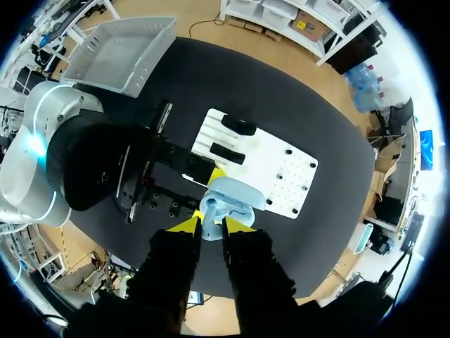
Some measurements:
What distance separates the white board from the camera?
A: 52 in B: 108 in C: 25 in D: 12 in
D

